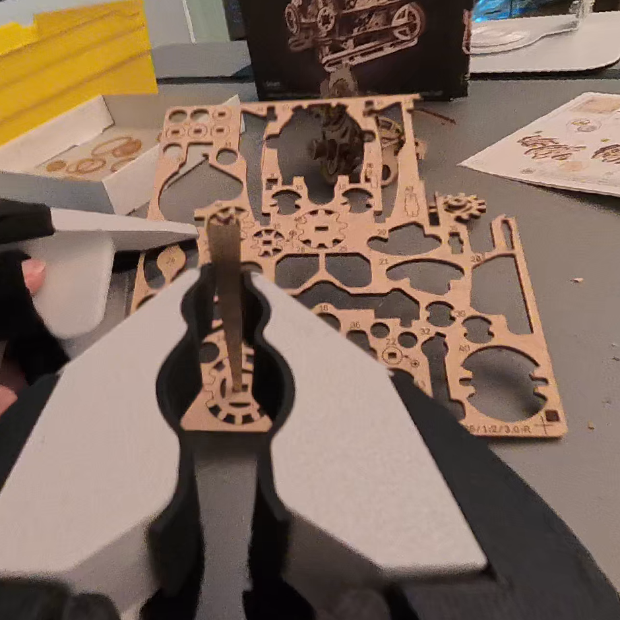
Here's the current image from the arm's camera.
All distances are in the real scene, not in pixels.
A straight line from the spot at (63, 373) to the spot at (342, 346) would be 2.1 inches long.
The camera depth at the spot at (301, 498) is 2.9 inches.
Seen from the camera, the spot at (254, 369) lies at a depth of 4.2 inches.
